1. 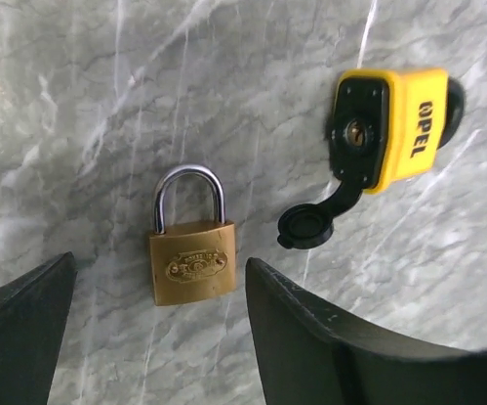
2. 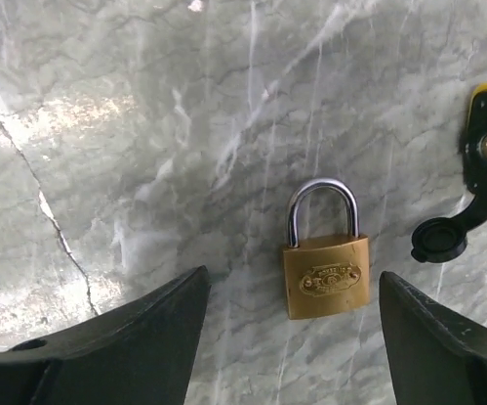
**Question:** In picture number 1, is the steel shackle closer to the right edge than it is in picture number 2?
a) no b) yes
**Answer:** a) no

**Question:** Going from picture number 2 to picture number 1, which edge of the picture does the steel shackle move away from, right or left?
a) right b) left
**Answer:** a) right

